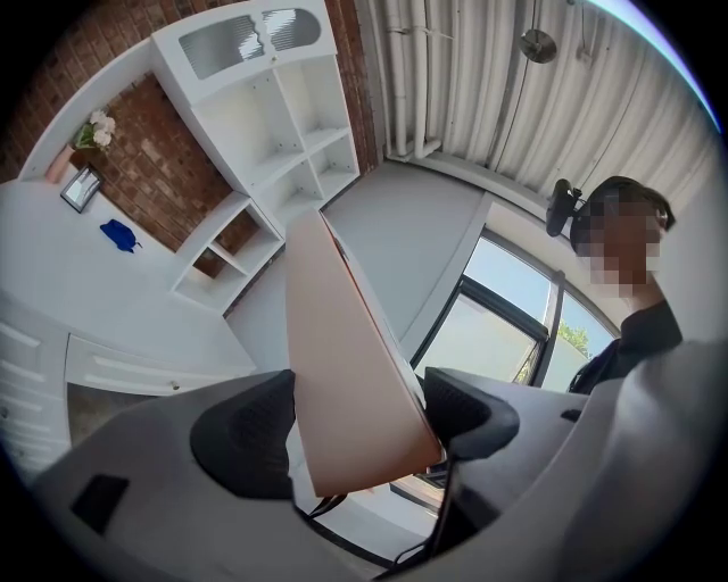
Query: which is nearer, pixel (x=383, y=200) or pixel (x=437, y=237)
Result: pixel (x=437, y=237)
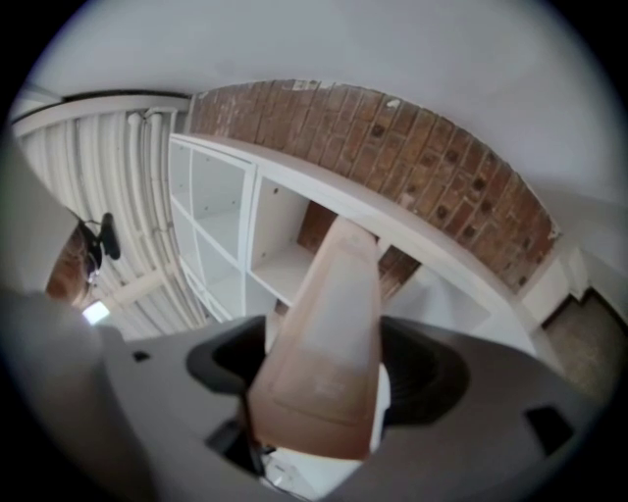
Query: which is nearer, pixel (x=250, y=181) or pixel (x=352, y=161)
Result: pixel (x=250, y=181)
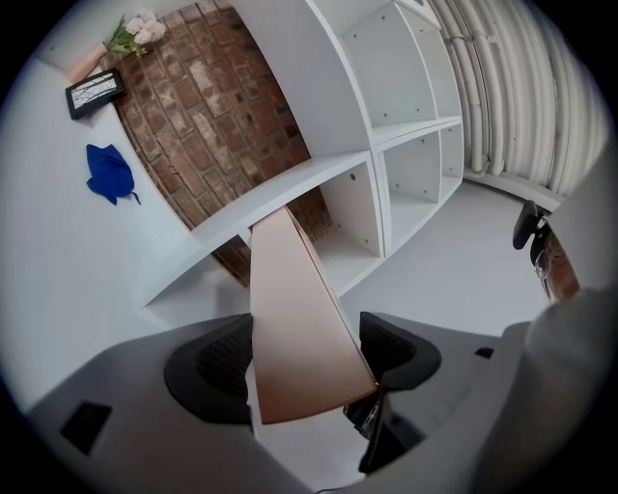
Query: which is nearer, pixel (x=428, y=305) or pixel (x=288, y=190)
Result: pixel (x=288, y=190)
